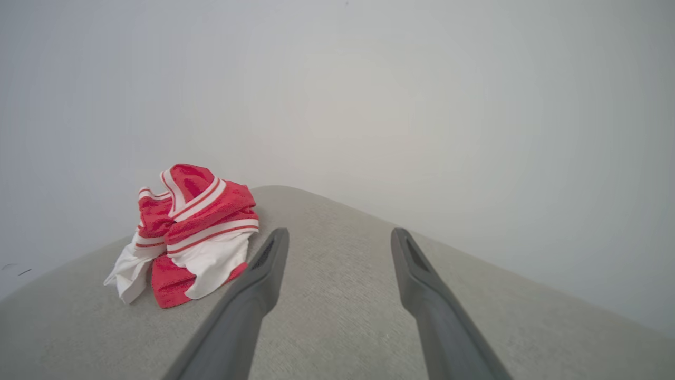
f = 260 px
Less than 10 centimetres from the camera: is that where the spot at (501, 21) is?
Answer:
No.
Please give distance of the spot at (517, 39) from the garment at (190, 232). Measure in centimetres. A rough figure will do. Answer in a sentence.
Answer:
The distance of the spot at (517, 39) from the garment at (190, 232) is about 50 centimetres.
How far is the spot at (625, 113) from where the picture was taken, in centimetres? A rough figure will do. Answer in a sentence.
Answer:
In camera coordinates, the spot at (625, 113) has a depth of 31 centimetres.
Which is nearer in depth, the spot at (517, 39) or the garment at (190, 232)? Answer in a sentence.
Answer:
Between the spot at (517, 39) and the garment at (190, 232), the one more in the foreground is the garment at (190, 232).
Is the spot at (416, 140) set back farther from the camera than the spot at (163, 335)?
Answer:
Yes.
